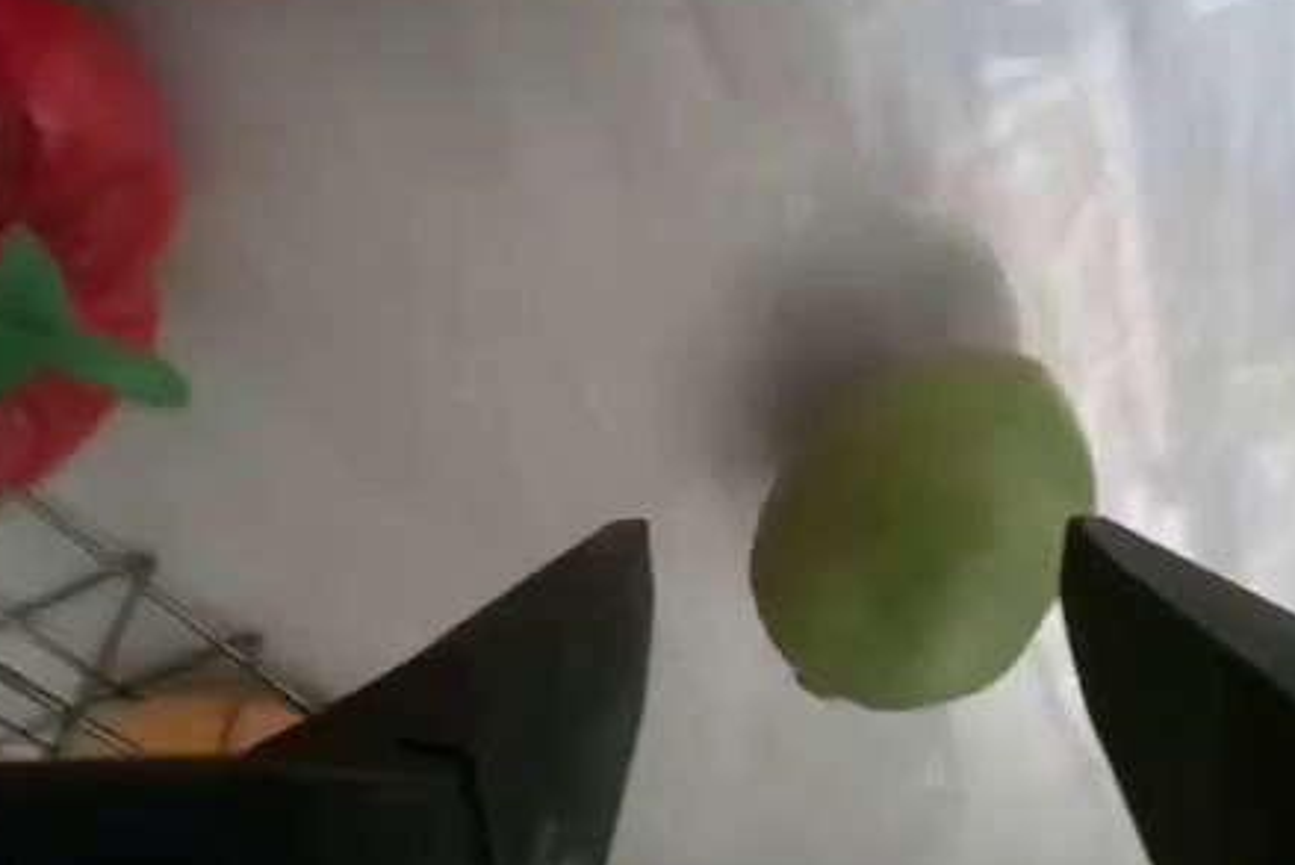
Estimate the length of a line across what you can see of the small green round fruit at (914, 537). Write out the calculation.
Real size ≈ 5.7 cm
Edge pixels: (844, 701), (996, 349)
Size in the image = √((996 − 844)² + (701 − 349)²) = 383 px
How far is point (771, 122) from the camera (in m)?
0.138
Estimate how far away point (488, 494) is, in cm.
17.7
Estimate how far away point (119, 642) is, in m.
0.194
